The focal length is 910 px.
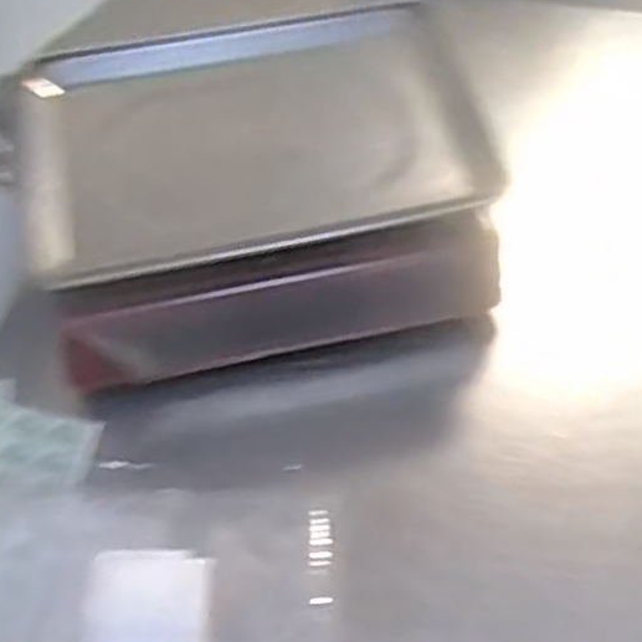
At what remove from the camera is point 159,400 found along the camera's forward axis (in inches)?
25.29

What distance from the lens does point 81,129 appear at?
64.9cm

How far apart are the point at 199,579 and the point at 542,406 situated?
0.872 ft

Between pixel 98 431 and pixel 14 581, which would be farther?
pixel 98 431

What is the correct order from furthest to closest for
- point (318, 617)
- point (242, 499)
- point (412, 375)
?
point (412, 375), point (242, 499), point (318, 617)

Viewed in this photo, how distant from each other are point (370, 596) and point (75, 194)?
0.332 meters

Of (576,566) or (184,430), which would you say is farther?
(184,430)

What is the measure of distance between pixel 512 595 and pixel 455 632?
44mm

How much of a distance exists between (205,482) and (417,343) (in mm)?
192

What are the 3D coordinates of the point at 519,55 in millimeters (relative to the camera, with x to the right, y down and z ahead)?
(195, -260, 894)

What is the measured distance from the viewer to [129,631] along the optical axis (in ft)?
1.758

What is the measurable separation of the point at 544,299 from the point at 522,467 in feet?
0.701

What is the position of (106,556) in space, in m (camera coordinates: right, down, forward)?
(-0.136, 0.149, 0.571)

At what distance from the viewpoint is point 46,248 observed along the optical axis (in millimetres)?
601

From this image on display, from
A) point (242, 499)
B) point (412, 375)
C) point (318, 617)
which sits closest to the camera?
point (318, 617)

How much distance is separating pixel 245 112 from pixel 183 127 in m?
0.046

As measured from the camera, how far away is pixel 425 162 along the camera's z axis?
0.660 metres

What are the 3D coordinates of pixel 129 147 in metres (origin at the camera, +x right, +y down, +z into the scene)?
(-0.134, -0.121, 0.649)

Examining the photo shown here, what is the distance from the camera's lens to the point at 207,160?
657 mm

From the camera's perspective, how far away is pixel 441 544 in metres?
0.579

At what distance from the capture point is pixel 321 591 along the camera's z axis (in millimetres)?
552

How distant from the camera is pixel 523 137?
0.896m

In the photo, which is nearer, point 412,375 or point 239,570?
point 239,570
